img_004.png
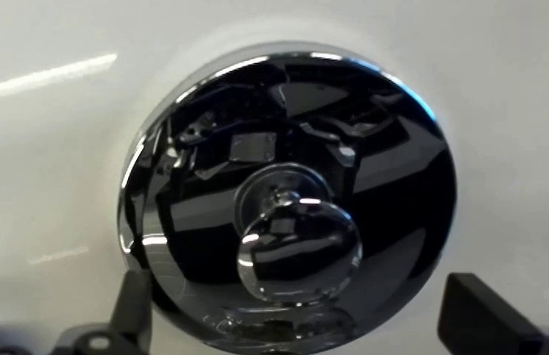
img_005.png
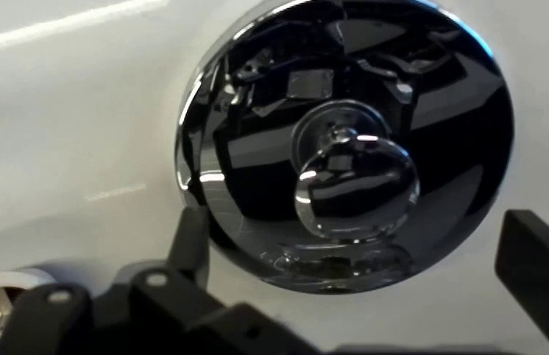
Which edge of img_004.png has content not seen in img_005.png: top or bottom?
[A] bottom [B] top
B
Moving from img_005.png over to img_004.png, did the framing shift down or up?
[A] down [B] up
B
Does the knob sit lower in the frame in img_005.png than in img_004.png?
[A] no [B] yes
A
